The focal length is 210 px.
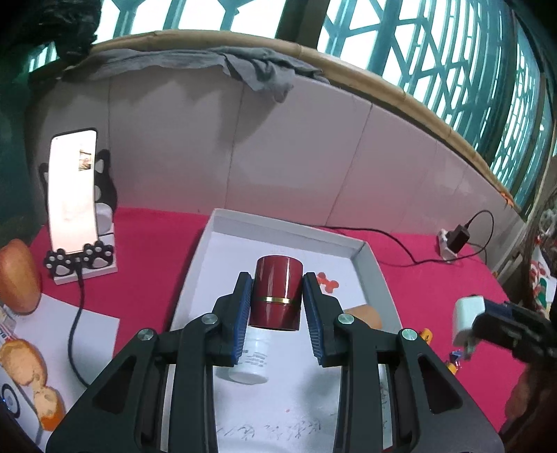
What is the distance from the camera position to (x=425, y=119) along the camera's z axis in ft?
1.100

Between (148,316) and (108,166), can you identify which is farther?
(108,166)

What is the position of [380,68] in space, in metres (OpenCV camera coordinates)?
(0.252, -0.383, 0.364)

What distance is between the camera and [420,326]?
0.263 meters

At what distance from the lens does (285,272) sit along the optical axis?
4.30 inches

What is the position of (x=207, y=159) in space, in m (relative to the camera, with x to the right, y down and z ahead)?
(-0.098, -0.099, 0.287)

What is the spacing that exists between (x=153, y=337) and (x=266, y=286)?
0.061 meters

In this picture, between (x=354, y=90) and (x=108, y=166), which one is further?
(x=354, y=90)

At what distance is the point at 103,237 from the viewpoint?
0.231m

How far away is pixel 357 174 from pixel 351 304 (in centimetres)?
21.8

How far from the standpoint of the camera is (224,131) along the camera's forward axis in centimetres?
26.8

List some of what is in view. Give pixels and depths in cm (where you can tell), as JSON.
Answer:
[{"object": "white tray", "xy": [369, 265], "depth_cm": 31.2}, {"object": "gold band", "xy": [277, 300]}, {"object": "red cloth", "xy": [146, 265], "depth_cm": 23.7}, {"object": "lit phone", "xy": [73, 190]}, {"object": "white jar", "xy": [252, 359], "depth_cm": 15.6}, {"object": "white tiled wall", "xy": [313, 150], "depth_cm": 31.1}]

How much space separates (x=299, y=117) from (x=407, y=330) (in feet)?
0.945

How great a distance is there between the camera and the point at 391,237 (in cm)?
45.0

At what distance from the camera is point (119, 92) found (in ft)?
0.616

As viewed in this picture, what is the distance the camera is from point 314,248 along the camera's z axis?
13.34 inches

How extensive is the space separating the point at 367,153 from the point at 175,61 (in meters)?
0.327

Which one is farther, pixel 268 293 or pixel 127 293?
pixel 127 293
